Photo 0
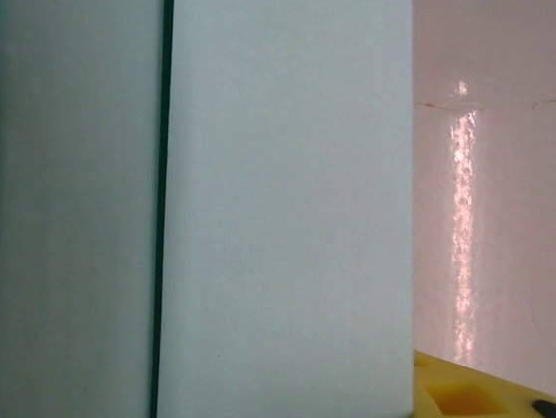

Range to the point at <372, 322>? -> 2.5 inches
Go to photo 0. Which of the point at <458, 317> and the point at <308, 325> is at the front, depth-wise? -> the point at <308, 325>
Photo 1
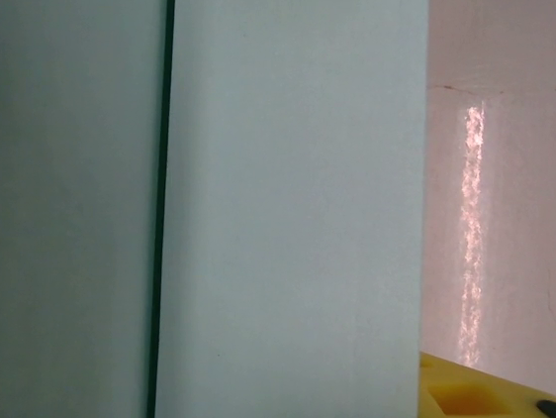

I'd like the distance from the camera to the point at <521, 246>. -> 6.5 inches
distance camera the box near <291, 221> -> 2.5 inches
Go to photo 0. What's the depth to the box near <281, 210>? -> 2.5 inches
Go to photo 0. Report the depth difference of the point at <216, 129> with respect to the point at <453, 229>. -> -4.1 inches
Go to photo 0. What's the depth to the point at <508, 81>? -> 6.9 inches
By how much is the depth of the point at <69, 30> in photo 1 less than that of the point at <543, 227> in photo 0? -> 4.2 inches
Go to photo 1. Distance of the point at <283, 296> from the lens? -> 2.5 inches
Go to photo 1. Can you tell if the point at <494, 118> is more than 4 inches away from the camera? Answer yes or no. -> yes
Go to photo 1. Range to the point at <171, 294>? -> 2.4 inches
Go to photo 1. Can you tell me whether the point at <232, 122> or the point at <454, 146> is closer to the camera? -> the point at <232, 122>
